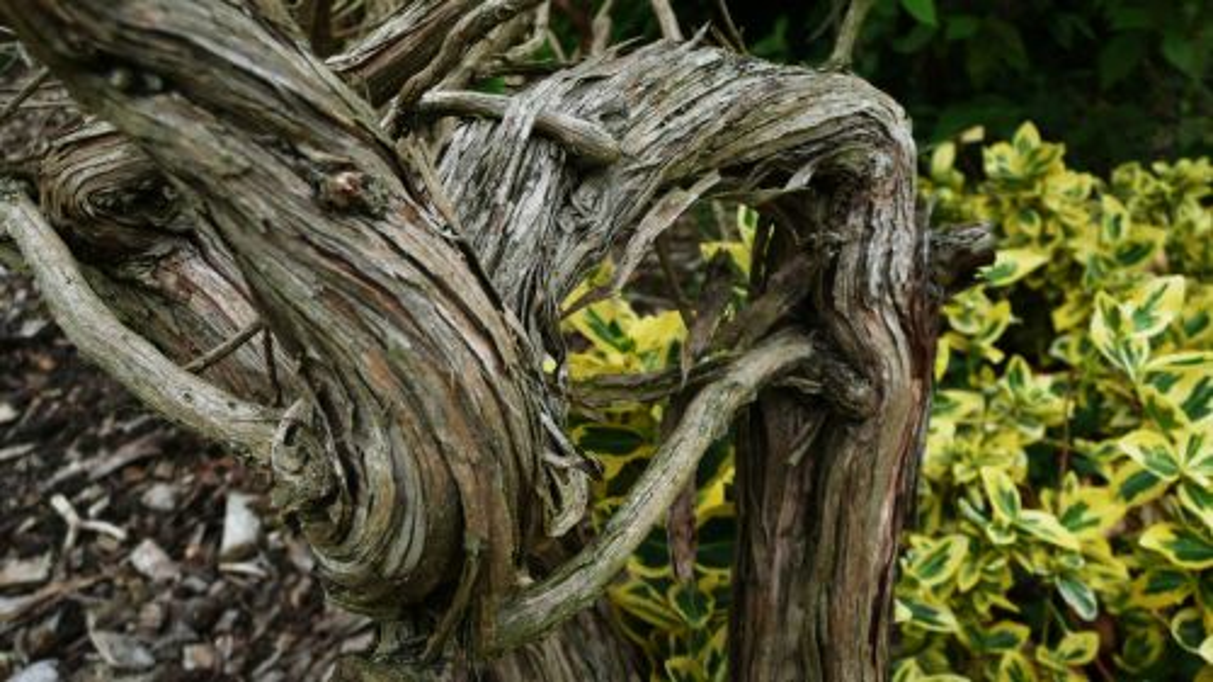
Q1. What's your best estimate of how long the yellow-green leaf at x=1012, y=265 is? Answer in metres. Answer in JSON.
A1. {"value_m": 0.05}

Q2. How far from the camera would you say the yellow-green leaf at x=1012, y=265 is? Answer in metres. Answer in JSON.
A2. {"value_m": 1.36}

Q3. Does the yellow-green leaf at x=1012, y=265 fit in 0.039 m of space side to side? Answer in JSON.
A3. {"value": true}

